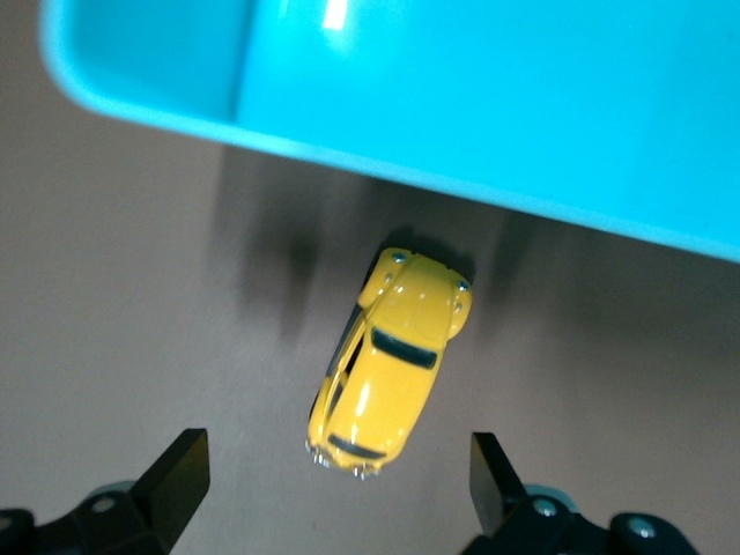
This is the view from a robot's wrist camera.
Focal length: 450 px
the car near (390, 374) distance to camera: 19 centimetres
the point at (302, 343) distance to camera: 22 centimetres
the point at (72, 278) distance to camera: 21 centimetres
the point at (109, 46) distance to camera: 10 centimetres
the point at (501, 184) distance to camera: 21 centimetres
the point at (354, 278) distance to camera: 22 centimetres
